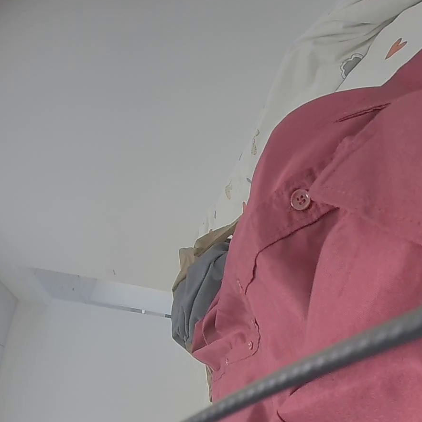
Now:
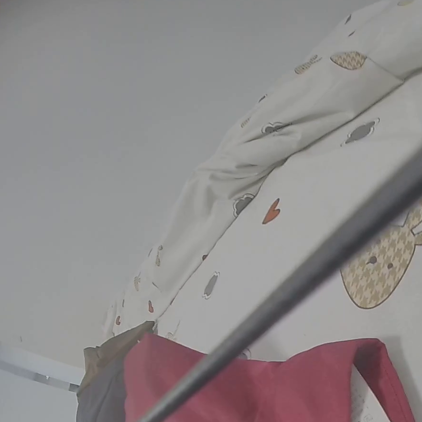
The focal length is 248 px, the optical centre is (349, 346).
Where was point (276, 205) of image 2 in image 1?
[400, 41]
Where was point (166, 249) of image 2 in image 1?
[264, 131]
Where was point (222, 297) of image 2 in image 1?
hidden
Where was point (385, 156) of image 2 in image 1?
out of view
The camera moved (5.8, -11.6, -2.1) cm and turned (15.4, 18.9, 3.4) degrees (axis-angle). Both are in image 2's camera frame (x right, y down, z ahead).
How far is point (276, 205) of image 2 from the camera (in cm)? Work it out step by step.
In image 1: (400, 41)
Lens distortion: too large to triangulate
Estimated depth ≈ 26.5 cm
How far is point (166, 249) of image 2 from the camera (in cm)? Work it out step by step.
In image 1: (264, 131)
Lens distortion: too large to triangulate
Estimated depth ≈ 45.6 cm
